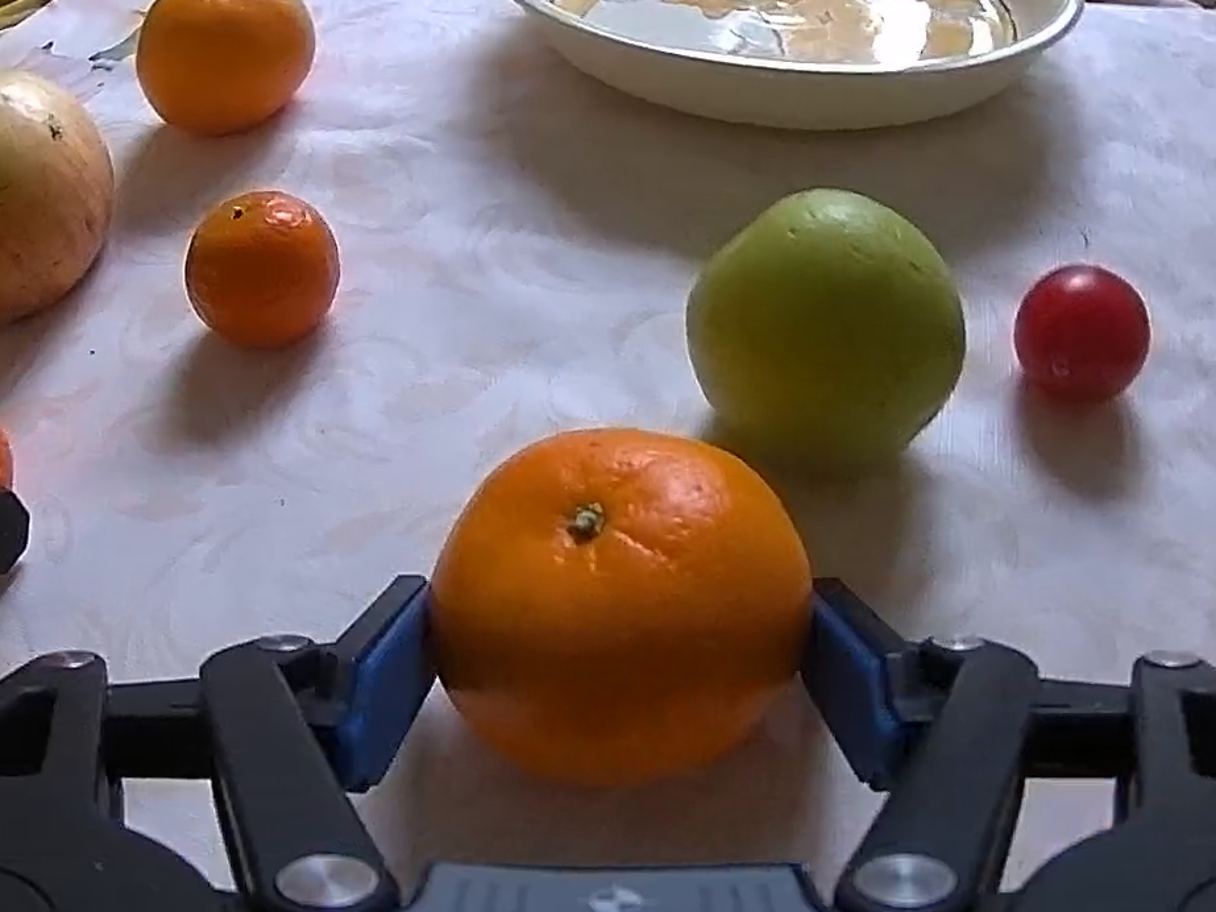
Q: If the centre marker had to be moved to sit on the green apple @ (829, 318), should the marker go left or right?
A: right
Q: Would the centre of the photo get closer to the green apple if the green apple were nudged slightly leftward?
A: yes
